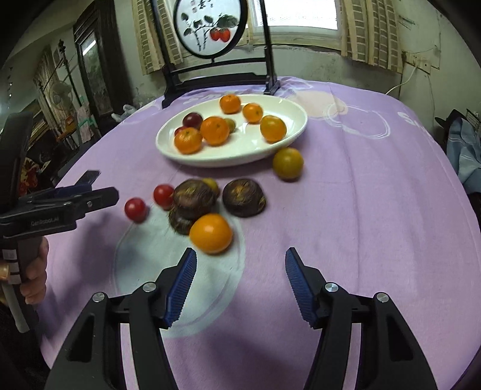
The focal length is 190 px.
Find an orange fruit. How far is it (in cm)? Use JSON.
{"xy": [211, 233], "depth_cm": 15.3}
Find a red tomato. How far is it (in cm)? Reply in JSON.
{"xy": [164, 191], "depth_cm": 19.9}
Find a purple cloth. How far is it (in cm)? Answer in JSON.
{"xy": [378, 211], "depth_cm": 16.7}
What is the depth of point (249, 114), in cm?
29.5
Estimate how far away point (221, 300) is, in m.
0.139
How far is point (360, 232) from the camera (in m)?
0.157
